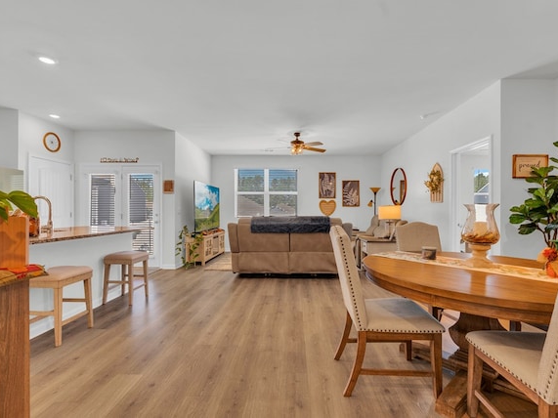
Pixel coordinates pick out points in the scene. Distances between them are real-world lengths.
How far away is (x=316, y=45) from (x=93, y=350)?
310 centimetres

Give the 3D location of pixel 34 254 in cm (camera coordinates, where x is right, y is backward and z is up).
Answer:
(-209, -274, -39)

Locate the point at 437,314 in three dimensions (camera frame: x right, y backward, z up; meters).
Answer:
(1.22, -2.38, -0.82)

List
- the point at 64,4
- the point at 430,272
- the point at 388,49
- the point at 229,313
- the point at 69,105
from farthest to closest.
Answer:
the point at 69,105 > the point at 229,313 > the point at 388,49 > the point at 64,4 > the point at 430,272

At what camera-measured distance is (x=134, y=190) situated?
5888 millimetres

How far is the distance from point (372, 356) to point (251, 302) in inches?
67.7

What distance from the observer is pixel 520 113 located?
3.40 m

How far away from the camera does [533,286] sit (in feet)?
4.83

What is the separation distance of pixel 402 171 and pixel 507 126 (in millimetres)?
3246

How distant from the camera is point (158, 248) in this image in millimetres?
5871

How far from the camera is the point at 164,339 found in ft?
8.81

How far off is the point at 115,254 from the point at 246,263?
1983mm

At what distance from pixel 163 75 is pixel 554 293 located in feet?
12.0

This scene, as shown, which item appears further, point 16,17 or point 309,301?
point 309,301

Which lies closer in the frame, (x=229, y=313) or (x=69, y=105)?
(x=229, y=313)

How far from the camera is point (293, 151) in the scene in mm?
5647

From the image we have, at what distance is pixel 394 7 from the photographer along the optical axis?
219 centimetres

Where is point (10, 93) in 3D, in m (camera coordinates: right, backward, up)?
(-3.34, -3.98, 1.44)

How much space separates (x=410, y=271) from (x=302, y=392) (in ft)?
3.21

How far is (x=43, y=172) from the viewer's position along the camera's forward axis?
522 centimetres

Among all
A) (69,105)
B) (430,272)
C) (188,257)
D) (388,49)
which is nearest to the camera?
(430,272)

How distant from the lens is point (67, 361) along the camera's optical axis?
230cm

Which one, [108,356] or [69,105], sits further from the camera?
[69,105]
